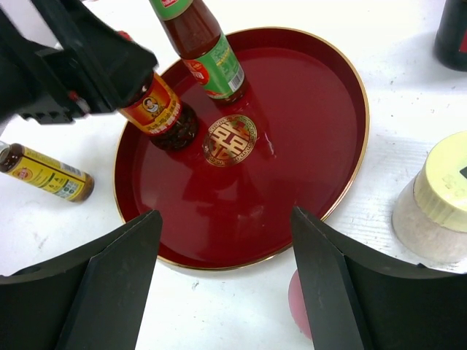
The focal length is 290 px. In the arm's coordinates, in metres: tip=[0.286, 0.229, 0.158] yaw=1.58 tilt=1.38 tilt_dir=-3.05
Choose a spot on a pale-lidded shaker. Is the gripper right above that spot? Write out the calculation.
Pale-lidded shaker: pixel (438, 201)
Where the gripper would land: (289, 263)
Offset right in the picture ≈ 0.104 m
Offset up in the picture ≈ 0.004 m
Picture right, in the arm's axes = (cos(yaw), sin(yaw)) = (cos(1.58), sin(1.58)) = (-0.009, 1.000)
Picture up, in the arm's axes = (-sin(yaw), cos(yaw)) = (-1.000, -0.009)
Move = offset right * picture right + offset up * picture up = 0.104 * (-0.009, 1.000) + 0.004 * (-1.000, -0.009) = (-0.005, 0.104) m
Target = tip + move = (0.286, 0.229) + (-0.005, 0.104) = (0.281, 0.333) m
Length of the move = sqrt((-0.005)^2 + 0.104^2) = 0.104 m
Lined up (within 0.02 m)? 0.104 >= 0.02, so no
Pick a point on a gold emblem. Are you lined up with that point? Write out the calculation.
Gold emblem: pixel (230, 138)
Where the gripper would land: (289, 263)
Offset right in the picture ≈ -0.053 m
Offset up in the picture ≈ 0.146 m
Picture right, in the arm's axes = (cos(yaw), sin(yaw)) = (cos(1.58), sin(1.58)) = (-0.009, 1.000)
Picture up, in the arm's axes = (-sin(yaw), cos(yaw)) = (-1.000, -0.009)
Move = offset right * picture right + offset up * picture up = -0.053 * (-0.009, 1.000) + 0.146 * (-1.000, -0.009) = (-0.146, -0.054) m
Target = tip + move = (0.286, 0.229) + (-0.146, -0.054) = (0.140, 0.175) m
Length of the move = sqrt((-0.146)^2 + (-0.054)^2) = 0.156 m
Lined up (within 0.02 m)? 0.156 >= 0.02, so no
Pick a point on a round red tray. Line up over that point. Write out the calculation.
Round red tray: pixel (292, 124)
Where the gripper would land: (289, 263)
Offset right in the picture ≈ 0.021 m
Offset up in the picture ≈ 0.144 m
Picture right, in the arm's axes = (cos(yaw), sin(yaw)) = (cos(1.58), sin(1.58)) = (-0.009, 1.000)
Picture up, in the arm's axes = (-sin(yaw), cos(yaw)) = (-1.000, -0.009)
Move = offset right * picture right + offset up * picture up = 0.021 * (-0.009, 1.000) + 0.144 * (-1.000, -0.009) = (-0.144, 0.020) m
Target = tip + move = (0.286, 0.229) + (-0.144, 0.020) = (0.142, 0.249) m
Length of the move = sqrt((-0.144)^2 + 0.020^2) = 0.145 m
Lined up before moving (within 0.02 m)? 0.145 >= 0.02, so no
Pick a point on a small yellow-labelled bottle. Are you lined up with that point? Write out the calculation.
Small yellow-labelled bottle: pixel (44, 173)
Where the gripper would land: (289, 263)
Offset right in the picture ≈ -0.269 m
Offset up in the picture ≈ 0.115 m
Picture right, in the arm's axes = (cos(yaw), sin(yaw)) = (cos(1.58), sin(1.58)) = (-0.009, 1.000)
Picture up, in the arm's axes = (-sin(yaw), cos(yaw)) = (-1.000, -0.009)
Move = offset right * picture right + offset up * picture up = -0.269 * (-0.009, 1.000) + 0.115 * (-1.000, -0.009) = (-0.113, -0.270) m
Target = tip + move = (0.286, 0.229) + (-0.113, -0.270) = (0.173, -0.041) m
Length of the move = sqrt((-0.113)^2 + (-0.270)^2) = 0.293 m
Lined up (within 0.02 m)? 0.293 >= 0.02, so no
